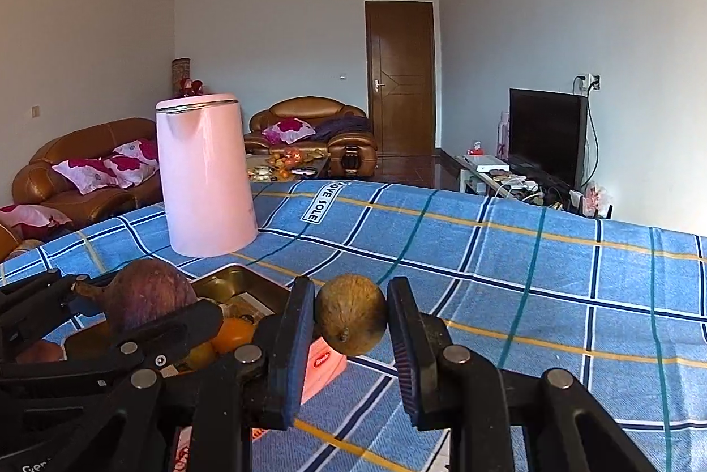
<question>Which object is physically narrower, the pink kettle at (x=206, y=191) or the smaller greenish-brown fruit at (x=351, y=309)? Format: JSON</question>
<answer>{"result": "smaller greenish-brown fruit"}</answer>
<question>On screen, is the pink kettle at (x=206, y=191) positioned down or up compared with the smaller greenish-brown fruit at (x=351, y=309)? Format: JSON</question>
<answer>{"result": "up"}</answer>
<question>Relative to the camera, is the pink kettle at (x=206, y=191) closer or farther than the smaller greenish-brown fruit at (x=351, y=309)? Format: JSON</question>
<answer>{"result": "farther"}</answer>
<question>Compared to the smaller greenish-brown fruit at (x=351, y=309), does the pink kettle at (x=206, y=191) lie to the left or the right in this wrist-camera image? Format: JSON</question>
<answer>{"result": "left"}</answer>
